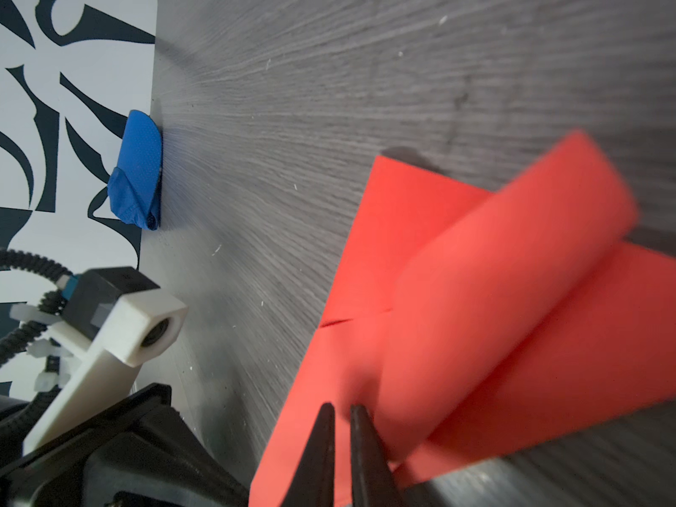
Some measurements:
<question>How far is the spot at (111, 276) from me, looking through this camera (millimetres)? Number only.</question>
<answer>154</answer>
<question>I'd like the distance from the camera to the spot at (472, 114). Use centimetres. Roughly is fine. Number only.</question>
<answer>7</answer>
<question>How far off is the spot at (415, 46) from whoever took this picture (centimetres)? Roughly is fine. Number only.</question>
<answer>8</answer>
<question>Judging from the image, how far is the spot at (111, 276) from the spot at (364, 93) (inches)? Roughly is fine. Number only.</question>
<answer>6</answer>
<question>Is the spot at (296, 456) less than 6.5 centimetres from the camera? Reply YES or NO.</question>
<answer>NO</answer>
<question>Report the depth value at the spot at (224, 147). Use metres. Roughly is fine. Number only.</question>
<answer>0.21</answer>
